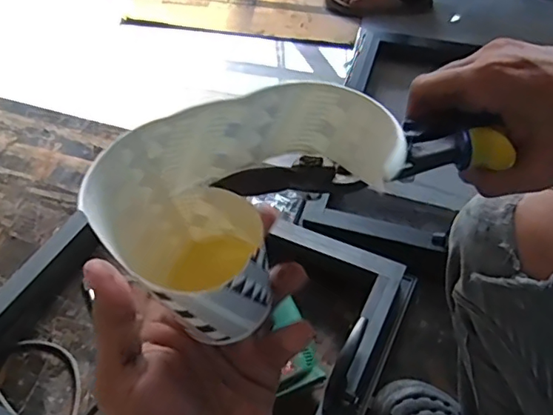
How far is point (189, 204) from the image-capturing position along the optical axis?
10.63 inches

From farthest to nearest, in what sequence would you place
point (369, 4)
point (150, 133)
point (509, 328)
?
point (369, 4)
point (509, 328)
point (150, 133)

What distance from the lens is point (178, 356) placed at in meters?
0.270

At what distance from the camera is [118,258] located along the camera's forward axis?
22.0cm

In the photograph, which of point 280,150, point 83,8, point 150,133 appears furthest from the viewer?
point 83,8

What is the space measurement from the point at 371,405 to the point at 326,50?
82.1 cm

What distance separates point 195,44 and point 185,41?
0.030m

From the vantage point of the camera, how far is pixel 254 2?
139.6 cm

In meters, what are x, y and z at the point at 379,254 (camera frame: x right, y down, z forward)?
(0.165, 0.075, 0.867)

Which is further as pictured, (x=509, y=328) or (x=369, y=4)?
(x=369, y=4)

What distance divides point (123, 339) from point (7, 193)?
0.930 m

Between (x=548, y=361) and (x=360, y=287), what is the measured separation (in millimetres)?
479

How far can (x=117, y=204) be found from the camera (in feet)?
0.784

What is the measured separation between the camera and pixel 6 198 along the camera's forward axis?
3.435 ft

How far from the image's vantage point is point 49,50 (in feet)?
4.678

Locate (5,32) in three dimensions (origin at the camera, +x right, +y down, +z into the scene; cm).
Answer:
(-73.8, -47.7, 147.4)

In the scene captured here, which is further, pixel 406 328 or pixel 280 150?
pixel 406 328

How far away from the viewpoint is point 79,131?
1142mm

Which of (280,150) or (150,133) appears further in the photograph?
(280,150)

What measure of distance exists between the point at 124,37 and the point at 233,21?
11.21 inches

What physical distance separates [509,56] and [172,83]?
1.069 metres

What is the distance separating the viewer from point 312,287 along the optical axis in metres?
0.884

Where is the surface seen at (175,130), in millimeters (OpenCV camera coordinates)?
(-46, -35, 246)
